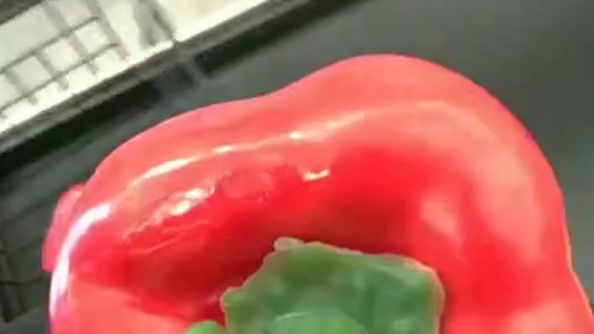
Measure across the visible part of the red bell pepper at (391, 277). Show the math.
Real span ≈ 7.0 cm
Edge pixels: (51, 277), (578, 277)
Apparent span = 578 - 51 = 527 px
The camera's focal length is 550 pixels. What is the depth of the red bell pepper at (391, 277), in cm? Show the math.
Depth = focal length · real span / apparent span = 550 · 7.0 / 527 = 7.3 cm
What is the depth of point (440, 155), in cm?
6.7
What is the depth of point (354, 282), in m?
0.069
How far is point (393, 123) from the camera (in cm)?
6.9
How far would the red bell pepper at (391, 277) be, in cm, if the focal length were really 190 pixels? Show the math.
Depth = focal length · real span / apparent span = 190 · 7.0 / 527 = 2.5 cm
